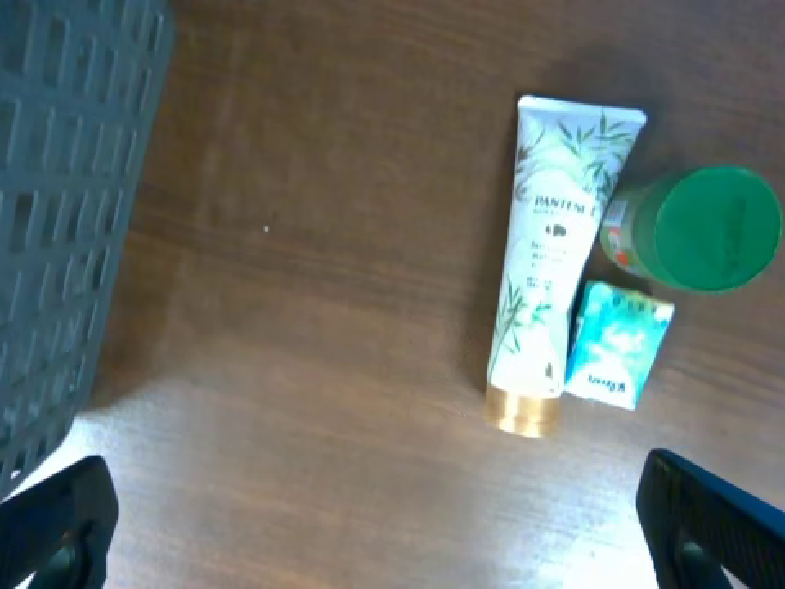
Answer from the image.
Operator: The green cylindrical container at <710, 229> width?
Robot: Best guess: 6.1 centimeters.
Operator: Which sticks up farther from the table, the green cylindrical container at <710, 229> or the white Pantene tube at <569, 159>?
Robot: It's the green cylindrical container.
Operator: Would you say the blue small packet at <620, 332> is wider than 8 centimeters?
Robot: no
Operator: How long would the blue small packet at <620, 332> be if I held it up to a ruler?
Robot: Estimated 7.4 centimeters.
